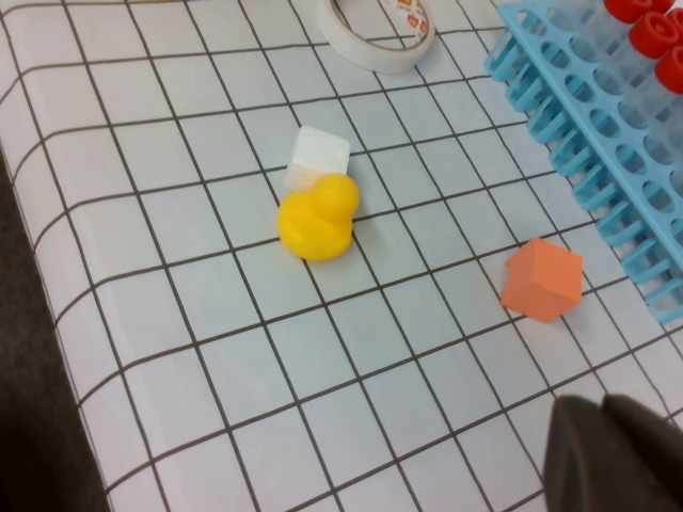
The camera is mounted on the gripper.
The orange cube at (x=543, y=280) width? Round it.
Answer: Looks like 5 cm.
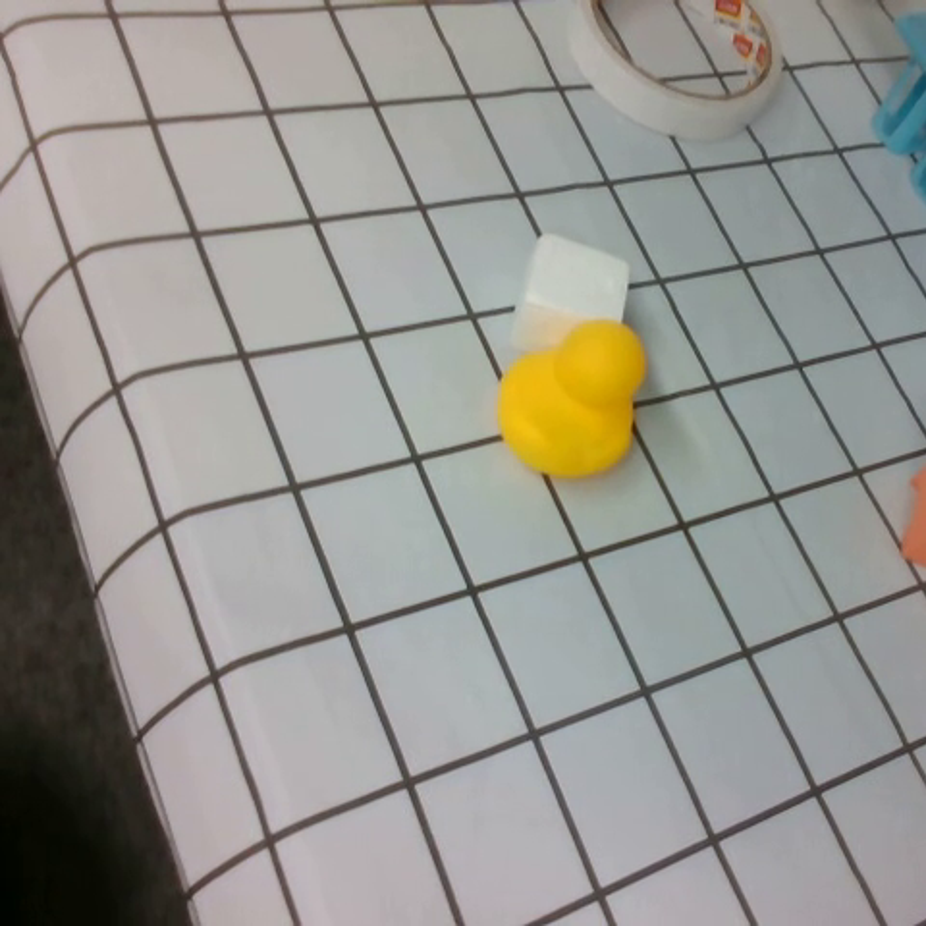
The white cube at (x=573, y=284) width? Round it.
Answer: Looks like 4 cm.
